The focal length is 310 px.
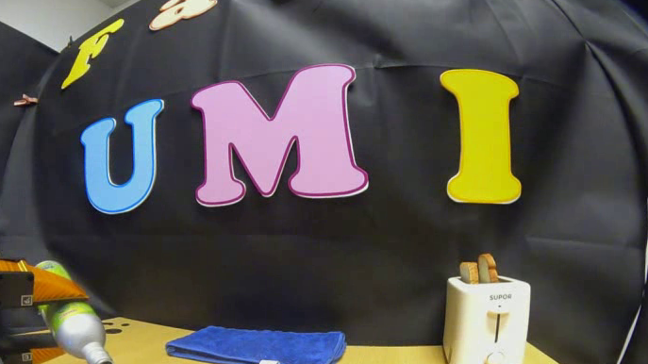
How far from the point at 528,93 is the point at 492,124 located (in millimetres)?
141

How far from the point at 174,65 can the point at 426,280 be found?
888mm

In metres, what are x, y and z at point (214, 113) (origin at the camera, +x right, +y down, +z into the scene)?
(-0.250, -0.194, 0.673)

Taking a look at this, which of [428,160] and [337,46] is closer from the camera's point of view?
[428,160]

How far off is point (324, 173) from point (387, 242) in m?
0.198

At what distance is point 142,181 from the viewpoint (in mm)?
692

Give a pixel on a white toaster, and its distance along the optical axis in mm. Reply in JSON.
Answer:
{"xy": [487, 323], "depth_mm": 350}

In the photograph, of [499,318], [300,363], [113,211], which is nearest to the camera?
[499,318]

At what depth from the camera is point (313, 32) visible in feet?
2.137

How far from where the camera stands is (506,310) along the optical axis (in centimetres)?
34.4

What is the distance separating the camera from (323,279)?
1.967 ft

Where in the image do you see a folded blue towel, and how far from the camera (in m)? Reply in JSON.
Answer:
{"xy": [257, 348], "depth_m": 0.509}

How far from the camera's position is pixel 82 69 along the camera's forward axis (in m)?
0.857

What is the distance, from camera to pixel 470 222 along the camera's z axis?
0.541m

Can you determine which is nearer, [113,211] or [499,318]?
[499,318]

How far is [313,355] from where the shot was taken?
0.471 metres

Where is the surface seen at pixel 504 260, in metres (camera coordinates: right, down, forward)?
(0.371, 0.156, 0.521)

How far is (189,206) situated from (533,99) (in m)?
0.824

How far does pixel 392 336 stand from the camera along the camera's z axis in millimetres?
559

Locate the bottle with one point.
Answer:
[73,322]
